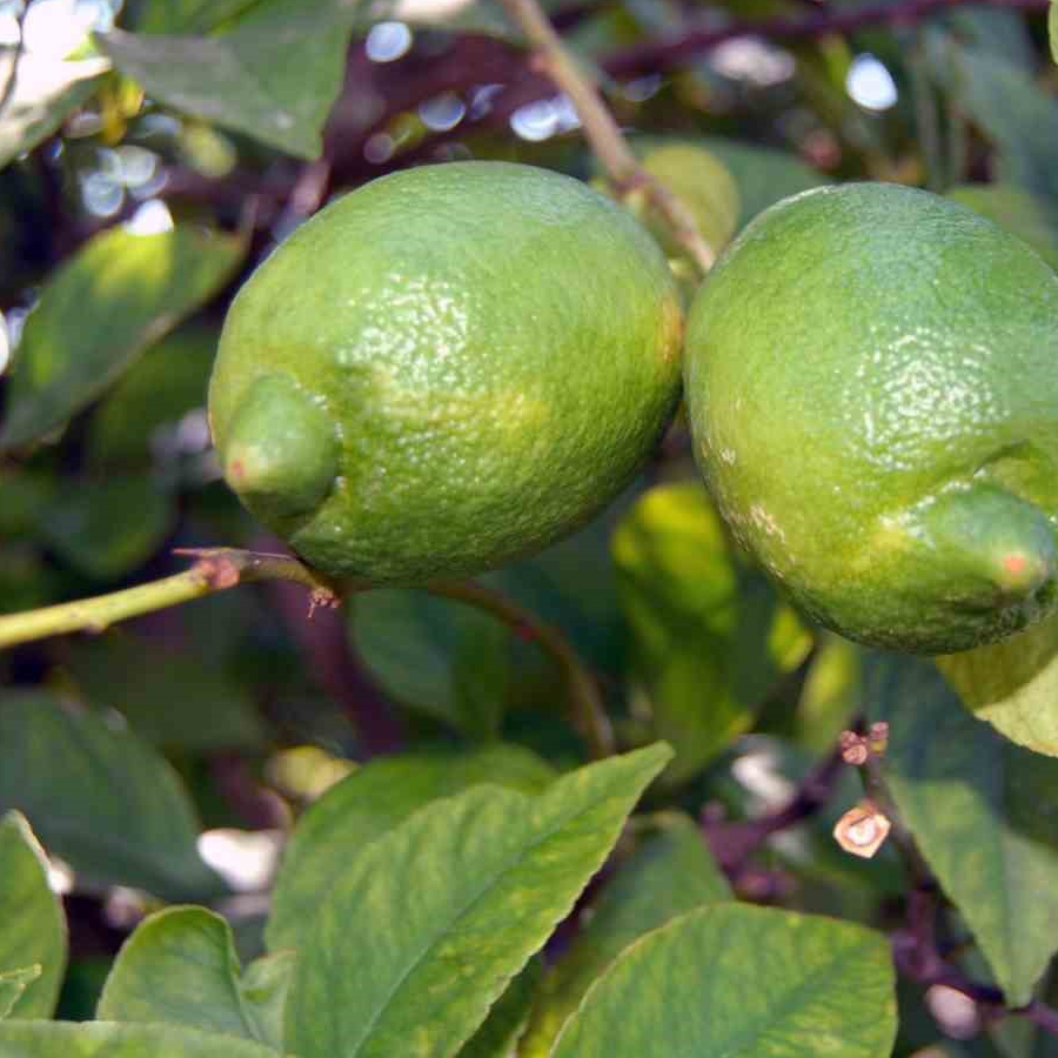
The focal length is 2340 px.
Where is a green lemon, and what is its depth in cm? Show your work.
Pixel: (904, 416)
Edge pixels: (765, 213), (1036, 616)
Apparent span = sqrt((1036 - 765)**2 + (616 - 213)**2) = 486 px
Physical span ~ 6.8 cm
Depth = focal length * physical span / apparent span = 2340 * 6.8 / 486 = 32.7 cm
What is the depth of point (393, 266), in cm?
33.0
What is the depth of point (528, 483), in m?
0.340
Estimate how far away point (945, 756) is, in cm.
40.5
